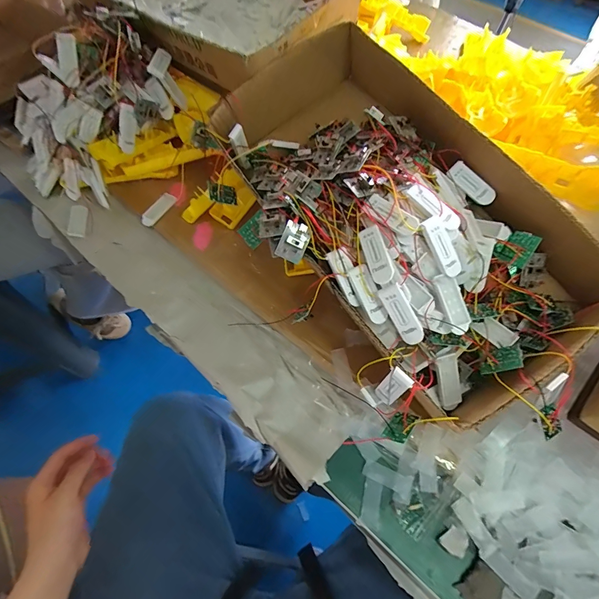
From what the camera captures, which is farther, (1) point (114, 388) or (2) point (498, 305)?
(1) point (114, 388)

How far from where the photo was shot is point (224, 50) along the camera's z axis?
16.22 inches

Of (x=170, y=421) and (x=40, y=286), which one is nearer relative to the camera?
(x=170, y=421)

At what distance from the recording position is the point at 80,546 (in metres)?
0.379

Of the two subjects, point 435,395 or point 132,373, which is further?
point 132,373

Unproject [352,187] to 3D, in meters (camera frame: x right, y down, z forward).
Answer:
(0.051, -0.108, 0.339)

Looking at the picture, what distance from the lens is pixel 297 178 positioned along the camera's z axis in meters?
0.362

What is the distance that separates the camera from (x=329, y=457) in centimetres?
36.0

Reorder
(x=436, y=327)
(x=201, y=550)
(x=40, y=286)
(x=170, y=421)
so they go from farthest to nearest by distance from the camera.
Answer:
(x=40, y=286) > (x=170, y=421) > (x=201, y=550) > (x=436, y=327)

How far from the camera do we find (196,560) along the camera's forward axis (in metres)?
0.466

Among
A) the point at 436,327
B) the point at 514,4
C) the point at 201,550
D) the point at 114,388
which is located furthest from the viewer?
the point at 514,4

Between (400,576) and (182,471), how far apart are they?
0.368 meters

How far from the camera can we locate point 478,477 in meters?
0.342

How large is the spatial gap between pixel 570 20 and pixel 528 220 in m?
1.782

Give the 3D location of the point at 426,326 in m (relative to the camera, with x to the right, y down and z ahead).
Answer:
(0.120, 0.026, 0.329)

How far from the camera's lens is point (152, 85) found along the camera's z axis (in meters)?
0.495

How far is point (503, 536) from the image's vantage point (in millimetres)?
328

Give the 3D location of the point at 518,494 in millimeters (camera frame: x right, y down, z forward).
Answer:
(208, 185, 331)

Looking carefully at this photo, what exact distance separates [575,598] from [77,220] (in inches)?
27.14

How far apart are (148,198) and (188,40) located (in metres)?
0.208

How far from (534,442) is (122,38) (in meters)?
0.661

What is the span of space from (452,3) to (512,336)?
1787mm

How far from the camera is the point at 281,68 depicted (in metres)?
0.425
